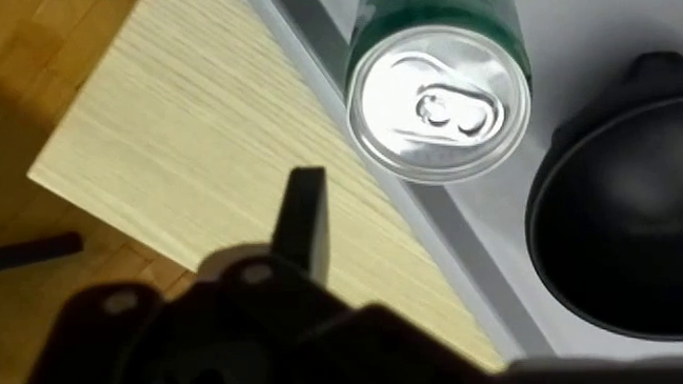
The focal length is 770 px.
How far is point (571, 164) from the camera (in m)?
0.323
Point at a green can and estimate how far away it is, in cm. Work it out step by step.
Pixel: (437, 69)
Edges: (351, 48), (522, 42)
Apparent size = sqrt((522 - 351)**2 + (48 - 42)**2) = 171 px
Real size ~ 4.9 cm
Distance from the camera = focal length * real size / apparent size = 770 * 4.9 / 171 = 22.1 cm
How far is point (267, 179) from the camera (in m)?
0.376
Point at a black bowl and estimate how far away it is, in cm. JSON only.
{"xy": [638, 185], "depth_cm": 33.8}
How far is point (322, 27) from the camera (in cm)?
32.3
